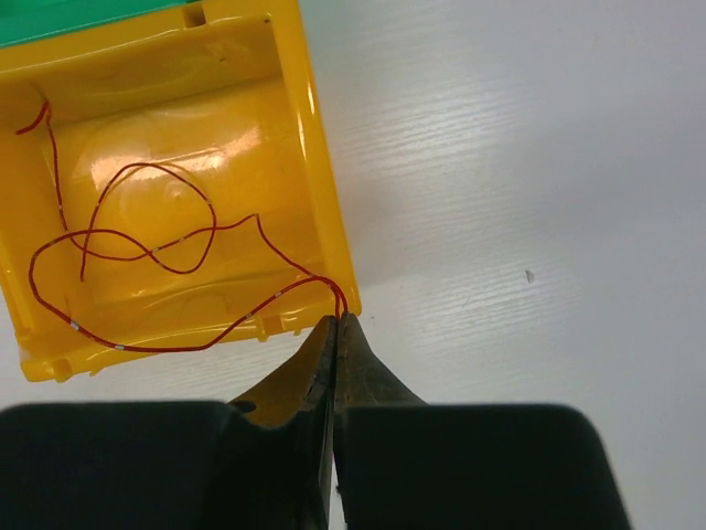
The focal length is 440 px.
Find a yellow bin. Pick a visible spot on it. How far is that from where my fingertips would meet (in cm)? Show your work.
Where the fingertips would meet: at (339, 324), depth ≈ 14.9 cm
Yellow bin: at (196, 88), depth ≈ 21.3 cm
Forward = object depth - fingertip depth = 21.3 - 14.9 = 6.4 cm
Right of the fingertips ≈ -7.3 cm
Down from the fingertips ≈ -10.7 cm
Distance = √(forward² + right² + down²) = √(6.4² + (-7.3)² + (-10.7)²) = 14.4 cm
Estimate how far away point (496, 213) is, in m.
0.239
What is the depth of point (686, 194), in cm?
23.7
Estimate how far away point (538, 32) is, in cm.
22.1
